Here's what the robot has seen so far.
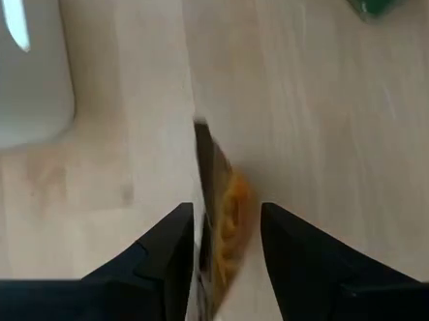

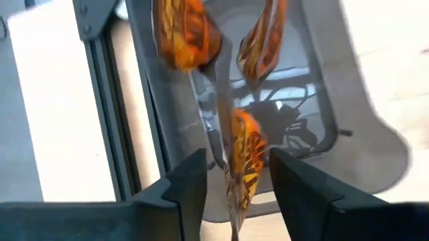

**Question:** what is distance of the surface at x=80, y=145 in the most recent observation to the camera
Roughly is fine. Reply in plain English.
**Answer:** Depth: 25 cm.

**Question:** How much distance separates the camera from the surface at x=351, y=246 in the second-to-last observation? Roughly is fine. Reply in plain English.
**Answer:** About 19 cm from the camera.

